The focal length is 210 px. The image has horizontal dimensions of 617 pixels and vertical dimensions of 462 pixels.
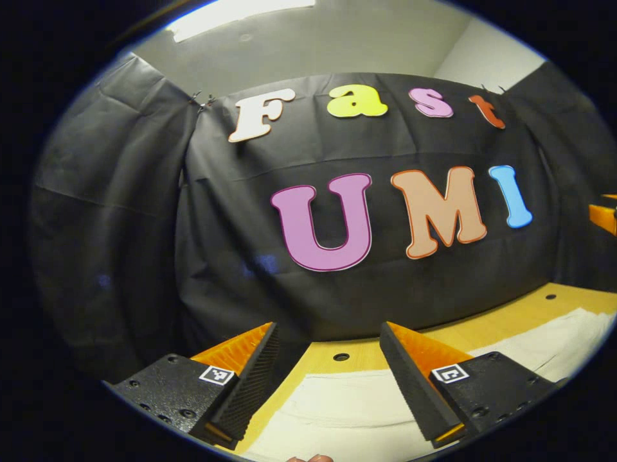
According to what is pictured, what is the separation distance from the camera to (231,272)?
70.0 cm

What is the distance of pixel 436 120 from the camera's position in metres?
0.60

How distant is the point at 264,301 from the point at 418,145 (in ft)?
2.83

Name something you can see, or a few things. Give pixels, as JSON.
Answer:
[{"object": "pale trousers", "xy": [344, 410]}, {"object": "wooden table", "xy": [498, 324]}]

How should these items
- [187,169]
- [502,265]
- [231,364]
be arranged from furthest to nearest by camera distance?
[187,169]
[502,265]
[231,364]

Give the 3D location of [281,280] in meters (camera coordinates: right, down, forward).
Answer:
(-0.093, 0.192, 0.679)

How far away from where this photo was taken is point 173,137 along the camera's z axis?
73.4 centimetres

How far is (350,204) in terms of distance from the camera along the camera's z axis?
2.107ft

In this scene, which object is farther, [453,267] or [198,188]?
[198,188]

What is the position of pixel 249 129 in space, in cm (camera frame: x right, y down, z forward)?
(-24.8, -46.5, 71.6)

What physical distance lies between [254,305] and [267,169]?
0.56 metres

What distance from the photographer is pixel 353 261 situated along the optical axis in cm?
63.9

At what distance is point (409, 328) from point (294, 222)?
60.2 centimetres

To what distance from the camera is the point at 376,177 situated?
2.091ft

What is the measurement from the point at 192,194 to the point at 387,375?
3.160 feet

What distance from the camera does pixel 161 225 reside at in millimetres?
672

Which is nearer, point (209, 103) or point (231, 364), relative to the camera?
point (231, 364)

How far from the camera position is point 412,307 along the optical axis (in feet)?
1.97
